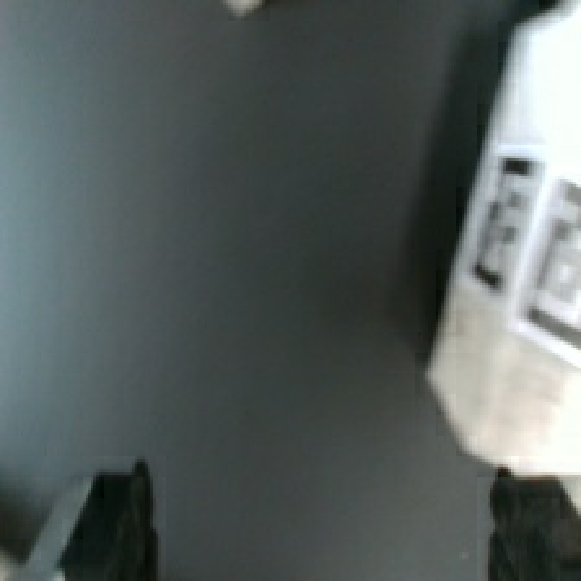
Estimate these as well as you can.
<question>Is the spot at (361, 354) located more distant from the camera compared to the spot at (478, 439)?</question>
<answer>yep</answer>
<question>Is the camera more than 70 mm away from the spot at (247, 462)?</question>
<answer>yep</answer>
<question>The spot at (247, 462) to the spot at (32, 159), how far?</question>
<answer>approximately 84 mm</answer>
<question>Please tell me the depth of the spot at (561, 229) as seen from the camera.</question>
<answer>approximately 98 mm</answer>
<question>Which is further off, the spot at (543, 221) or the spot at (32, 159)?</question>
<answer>the spot at (32, 159)</answer>
